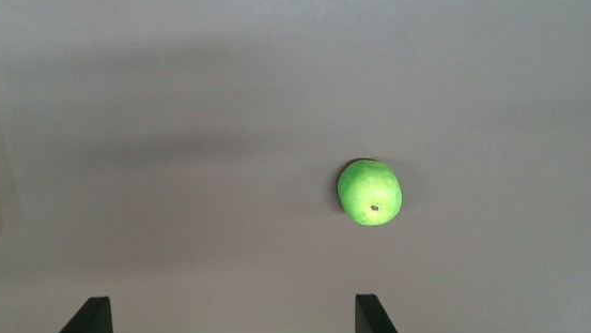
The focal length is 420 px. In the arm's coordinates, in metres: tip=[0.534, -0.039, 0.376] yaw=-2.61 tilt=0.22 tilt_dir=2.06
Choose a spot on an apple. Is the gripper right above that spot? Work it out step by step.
Apple: at (369, 188)
Going straight down, the gripper lands at: (251, 99)
Offset right in the picture ~ 0.142 m
Offset up in the picture ~ -0.098 m
Picture right, in the arm's axes = (cos(yaw), sin(yaw)) = (cos(-2.61), sin(-2.61)) = (-0.862, -0.507)
Picture up, in the arm's axes = (-sin(yaw), cos(yaw)) = (0.507, -0.862)
Move = offset right * picture right + offset up * picture up = 0.142 * (-0.862, -0.507) + (-0.098) * (0.507, -0.862) = (-0.172, 0.012) m
Goal = tip + move = (0.534, -0.039) + (-0.172, 0.012) = (0.362, -0.027) m
Length of the move = sqrt((-0.172)**2 + 0.012**2) = 0.172 m
Lined up (within 0.02 m)? 0.172 >= 0.02, so no
